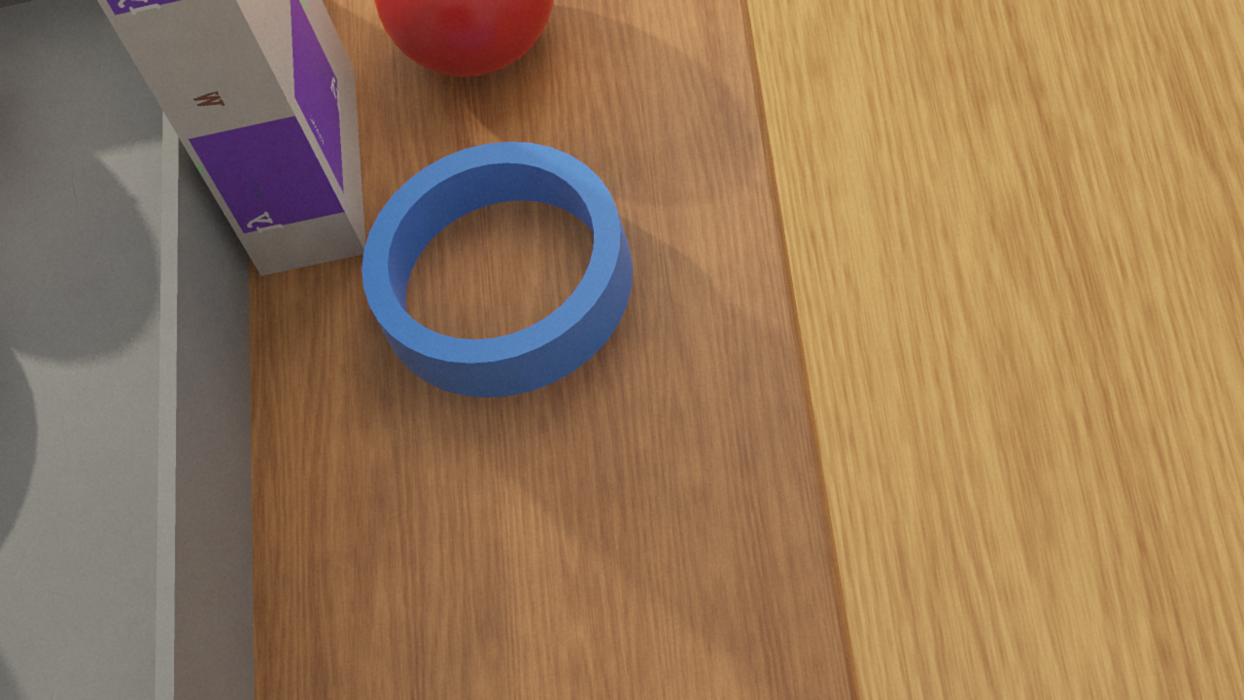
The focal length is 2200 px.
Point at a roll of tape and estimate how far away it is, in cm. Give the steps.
Location: (462, 195)
Edges: (376, 318), (620, 221)
Apparent span = √((620 − 376)² + (318 − 221)²) = 263 px
True span ≈ 9.3 cm
Depth = focal length × true span / apparent span = 2200 × 9.3 / 263 = 77.8 cm
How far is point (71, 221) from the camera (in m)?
0.861
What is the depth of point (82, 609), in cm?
76.7
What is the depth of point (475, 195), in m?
0.823
